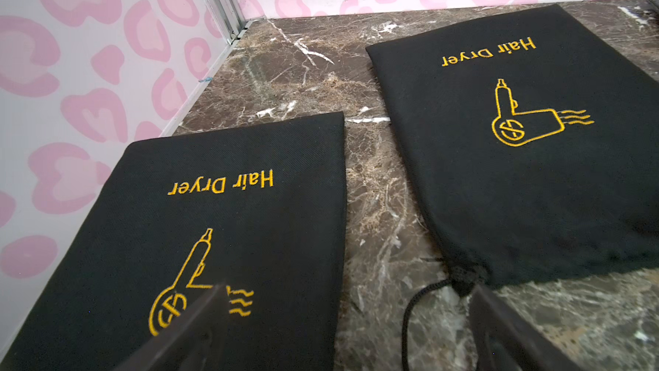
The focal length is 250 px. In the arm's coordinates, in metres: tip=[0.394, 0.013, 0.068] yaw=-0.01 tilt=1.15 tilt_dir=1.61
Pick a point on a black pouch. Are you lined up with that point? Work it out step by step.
Black pouch: pixel (554, 152)
Where the gripper would land if it went straight down: (357, 321)
Gap right in the image ≈ 0.146 m
Gap up in the image ≈ 0.092 m
Image right, in the arm's axes = (cos(yaw), sin(yaw)) = (cos(-0.01), sin(-0.01)) = (1.000, -0.010)
Image up, in the arm's axes = (-sin(yaw), cos(yaw)) = (0.010, 1.000)
Move = gap right × image right + gap up × image up = 0.146 × (1.000, -0.010) + 0.092 × (0.010, 1.000) = (0.147, 0.091) m
New position = tip + move = (0.394, 0.013) + (0.147, 0.091) = (0.541, 0.104) m
Distance to move = √(0.147² + 0.091²) = 0.173 m
Lined up (within 0.02 m)? 0.173 ≥ 0.02, so no
